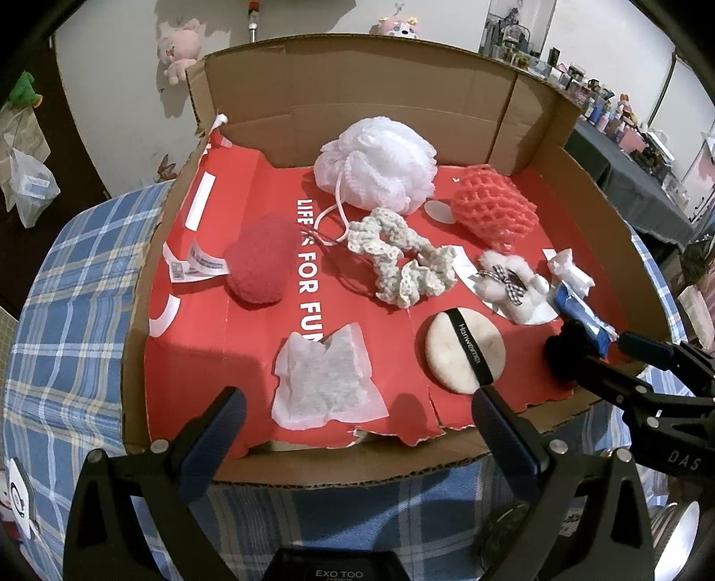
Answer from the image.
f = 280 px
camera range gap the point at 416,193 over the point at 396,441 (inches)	2.6
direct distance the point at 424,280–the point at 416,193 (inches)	3.2
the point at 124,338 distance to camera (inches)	6.0
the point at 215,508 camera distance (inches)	4.3
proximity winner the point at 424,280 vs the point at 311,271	point at 424,280
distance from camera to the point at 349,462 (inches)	4.4
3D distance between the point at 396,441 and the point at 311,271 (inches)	4.8
